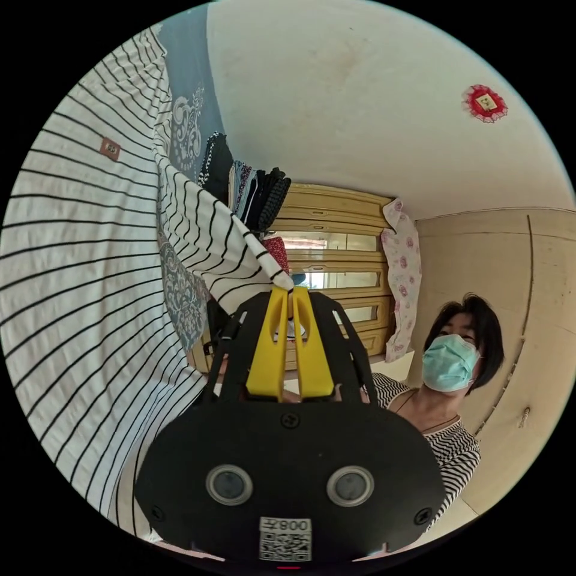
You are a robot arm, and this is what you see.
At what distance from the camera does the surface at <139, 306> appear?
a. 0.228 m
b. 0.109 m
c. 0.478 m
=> a. 0.228 m
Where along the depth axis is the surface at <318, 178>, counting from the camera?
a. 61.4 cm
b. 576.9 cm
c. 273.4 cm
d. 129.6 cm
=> d. 129.6 cm
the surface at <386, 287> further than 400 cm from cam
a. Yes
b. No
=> b. No
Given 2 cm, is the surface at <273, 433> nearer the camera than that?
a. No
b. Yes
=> a. No
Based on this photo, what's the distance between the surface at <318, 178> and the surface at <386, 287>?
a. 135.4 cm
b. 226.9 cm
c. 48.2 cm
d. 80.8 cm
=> a. 135.4 cm
